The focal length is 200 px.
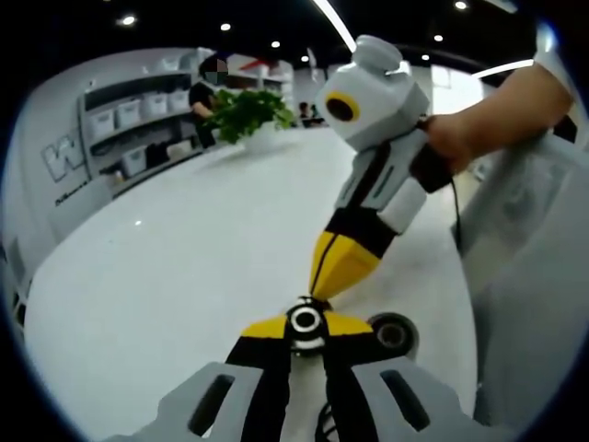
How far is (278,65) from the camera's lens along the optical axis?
10.693 feet

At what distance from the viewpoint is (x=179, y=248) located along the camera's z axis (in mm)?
240

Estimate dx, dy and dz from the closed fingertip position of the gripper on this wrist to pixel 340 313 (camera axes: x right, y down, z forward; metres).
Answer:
(0.027, 0.012, 0.028)

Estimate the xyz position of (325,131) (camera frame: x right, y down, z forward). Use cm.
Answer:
(18.3, -72.8, 136.8)

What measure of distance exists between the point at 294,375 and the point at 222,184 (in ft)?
1.49

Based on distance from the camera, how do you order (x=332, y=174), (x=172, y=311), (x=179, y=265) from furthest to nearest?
1. (x=332, y=174)
2. (x=179, y=265)
3. (x=172, y=311)

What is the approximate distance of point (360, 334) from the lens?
8.1 centimetres

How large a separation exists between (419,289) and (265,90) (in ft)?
2.66

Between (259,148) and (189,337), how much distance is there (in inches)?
29.15

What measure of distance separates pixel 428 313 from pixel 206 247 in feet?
0.86

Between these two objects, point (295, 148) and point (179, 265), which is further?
point (295, 148)

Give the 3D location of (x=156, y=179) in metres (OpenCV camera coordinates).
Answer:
(-0.700, -0.228, 0.738)

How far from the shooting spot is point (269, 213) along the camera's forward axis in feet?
0.98

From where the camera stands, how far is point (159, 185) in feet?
1.97

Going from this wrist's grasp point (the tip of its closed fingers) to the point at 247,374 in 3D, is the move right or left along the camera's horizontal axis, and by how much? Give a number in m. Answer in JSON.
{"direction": "left", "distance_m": 0.022}

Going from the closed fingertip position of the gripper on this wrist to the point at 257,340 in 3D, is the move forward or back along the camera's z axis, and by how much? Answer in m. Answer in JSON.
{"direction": "back", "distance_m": 0.040}

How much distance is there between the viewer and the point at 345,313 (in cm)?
14.4

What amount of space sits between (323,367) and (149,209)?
521mm

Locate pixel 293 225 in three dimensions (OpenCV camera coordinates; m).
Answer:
(-0.011, -0.001, 0.263)

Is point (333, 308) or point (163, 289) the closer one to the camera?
point (333, 308)

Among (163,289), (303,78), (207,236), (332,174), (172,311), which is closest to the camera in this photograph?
(172,311)

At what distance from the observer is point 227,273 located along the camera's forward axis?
0.637ft

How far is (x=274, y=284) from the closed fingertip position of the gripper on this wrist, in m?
0.07

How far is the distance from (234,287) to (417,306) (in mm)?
169

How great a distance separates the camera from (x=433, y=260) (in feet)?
0.58

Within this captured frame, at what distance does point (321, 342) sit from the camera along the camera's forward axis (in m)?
0.11

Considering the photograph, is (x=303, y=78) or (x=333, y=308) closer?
(x=333, y=308)
